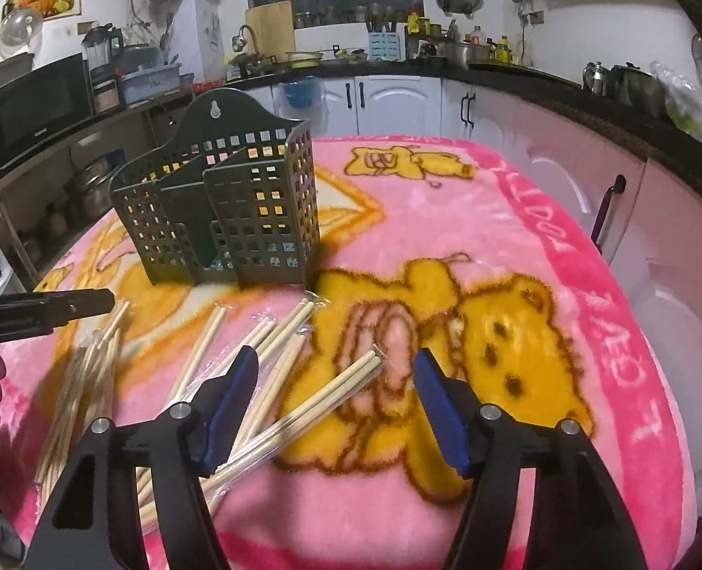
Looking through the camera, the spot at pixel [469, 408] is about 8.1 cm away.
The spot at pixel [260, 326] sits 20.3 cm from the camera.
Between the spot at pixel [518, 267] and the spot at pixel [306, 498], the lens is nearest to the spot at pixel [306, 498].
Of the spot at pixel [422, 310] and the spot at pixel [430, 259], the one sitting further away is the spot at pixel [430, 259].
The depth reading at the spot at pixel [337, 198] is 35.9 cm.
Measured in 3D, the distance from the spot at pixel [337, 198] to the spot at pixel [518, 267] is 22.8 cm.
